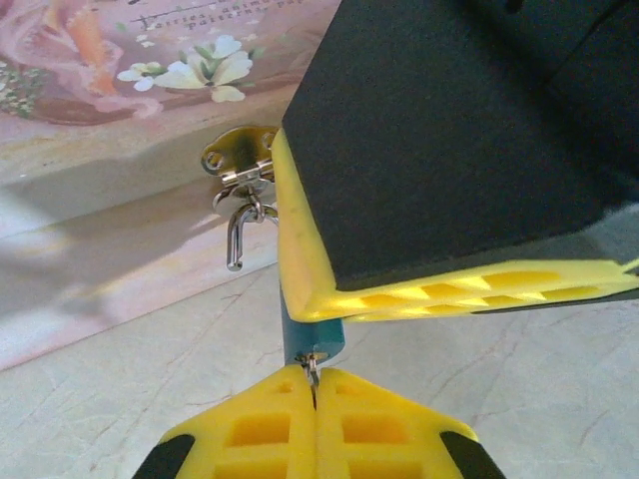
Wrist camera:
1. How far does the camera sit from the tiny metal key at x=313, y=367?
(A) 8.9 centimeters (B) 75.2 centimeters (C) 18.1 centimeters (D) 36.9 centimeters
A
2. How far up or down in the gripper frame must the TCP shift to be aligned with the tiny metal key at x=313, y=367?
up 0.7 centimeters
3. Work out how far left or right the tiny metal key at x=313, y=367 is from the claw.
left 0.1 centimeters
